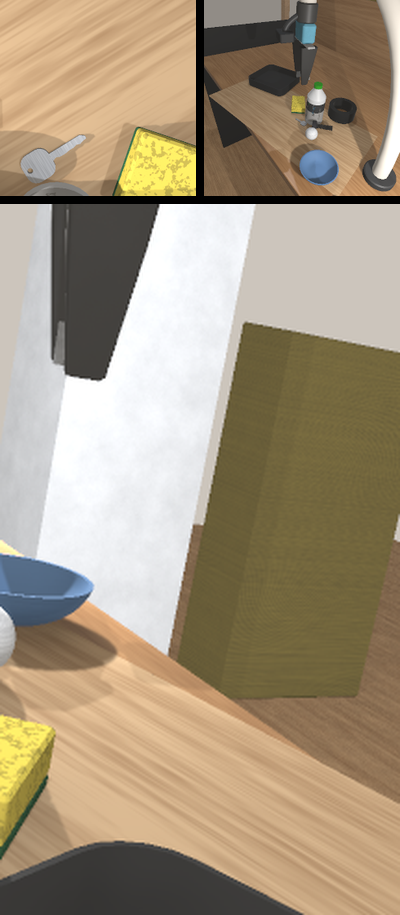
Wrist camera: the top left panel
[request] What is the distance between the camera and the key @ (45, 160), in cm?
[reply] 31.4
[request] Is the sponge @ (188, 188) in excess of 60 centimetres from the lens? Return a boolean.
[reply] False
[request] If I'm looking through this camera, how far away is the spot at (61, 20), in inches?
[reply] 12.2
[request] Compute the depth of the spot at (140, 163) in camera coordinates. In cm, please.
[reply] 29.4
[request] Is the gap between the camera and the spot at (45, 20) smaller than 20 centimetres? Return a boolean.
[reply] False
